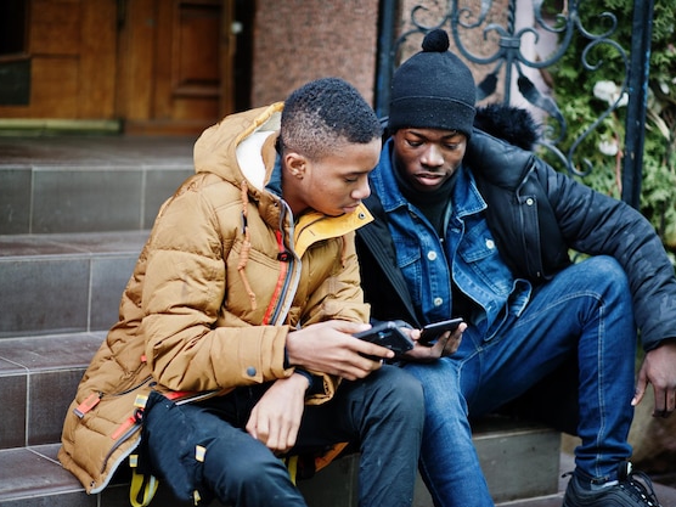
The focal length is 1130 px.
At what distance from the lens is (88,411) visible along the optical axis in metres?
3.20

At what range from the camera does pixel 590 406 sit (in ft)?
12.1

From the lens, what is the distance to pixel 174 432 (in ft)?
9.81

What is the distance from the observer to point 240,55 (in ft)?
20.5

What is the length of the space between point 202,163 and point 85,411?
30.5 inches

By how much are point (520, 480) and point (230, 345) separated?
62.7 inches

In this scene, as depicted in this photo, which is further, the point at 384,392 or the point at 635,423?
the point at 635,423

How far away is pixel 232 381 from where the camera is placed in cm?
300

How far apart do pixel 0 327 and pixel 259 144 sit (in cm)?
132

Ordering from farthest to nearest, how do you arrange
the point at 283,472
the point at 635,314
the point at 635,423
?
the point at 635,423 → the point at 635,314 → the point at 283,472

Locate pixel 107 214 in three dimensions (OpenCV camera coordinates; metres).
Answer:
(-0.97, -0.16, 4.79)

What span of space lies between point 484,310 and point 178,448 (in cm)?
127

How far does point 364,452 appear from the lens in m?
3.15

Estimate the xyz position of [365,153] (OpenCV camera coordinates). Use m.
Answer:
(0.08, -0.27, 3.11)

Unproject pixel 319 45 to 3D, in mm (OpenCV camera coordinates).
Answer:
(-91, -1006, 5477)

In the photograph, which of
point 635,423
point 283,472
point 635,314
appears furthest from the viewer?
point 635,423

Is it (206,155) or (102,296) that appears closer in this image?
(206,155)

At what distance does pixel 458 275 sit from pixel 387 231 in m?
0.29

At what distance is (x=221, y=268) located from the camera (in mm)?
3076

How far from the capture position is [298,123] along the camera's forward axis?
3131mm

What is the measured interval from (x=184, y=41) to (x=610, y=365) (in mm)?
3451

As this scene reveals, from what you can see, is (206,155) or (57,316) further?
(57,316)

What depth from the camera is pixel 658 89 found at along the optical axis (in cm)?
531
